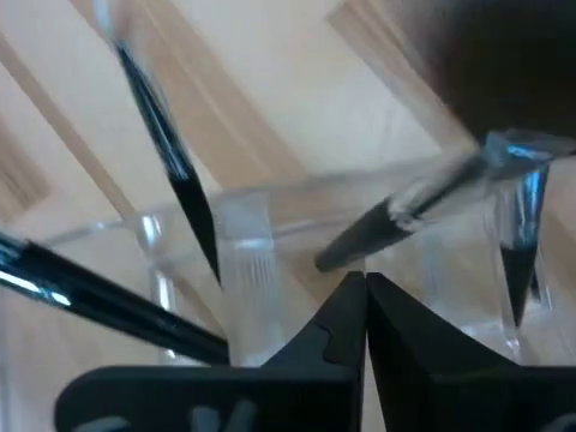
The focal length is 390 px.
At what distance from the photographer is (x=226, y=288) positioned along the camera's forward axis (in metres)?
0.179

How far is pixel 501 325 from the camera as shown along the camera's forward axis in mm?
163

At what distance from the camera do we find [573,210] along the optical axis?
0.168 m

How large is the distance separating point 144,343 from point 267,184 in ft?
0.290

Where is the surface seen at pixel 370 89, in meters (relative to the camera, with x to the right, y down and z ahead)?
(0.039, -0.060, 0.184)

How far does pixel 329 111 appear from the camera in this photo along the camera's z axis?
185mm

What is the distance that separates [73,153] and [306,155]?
10.9cm

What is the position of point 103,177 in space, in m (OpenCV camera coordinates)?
(-0.085, -0.018, 0.191)

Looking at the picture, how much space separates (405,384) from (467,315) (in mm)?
113

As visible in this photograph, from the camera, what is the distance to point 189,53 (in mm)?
195

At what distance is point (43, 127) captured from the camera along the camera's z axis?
19.7 centimetres

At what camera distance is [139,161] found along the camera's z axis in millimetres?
190

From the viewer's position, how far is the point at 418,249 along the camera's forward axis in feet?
0.565

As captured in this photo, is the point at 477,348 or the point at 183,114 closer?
the point at 477,348

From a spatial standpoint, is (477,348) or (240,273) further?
(240,273)

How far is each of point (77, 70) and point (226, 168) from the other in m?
0.088

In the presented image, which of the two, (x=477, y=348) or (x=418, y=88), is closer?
(x=477, y=348)

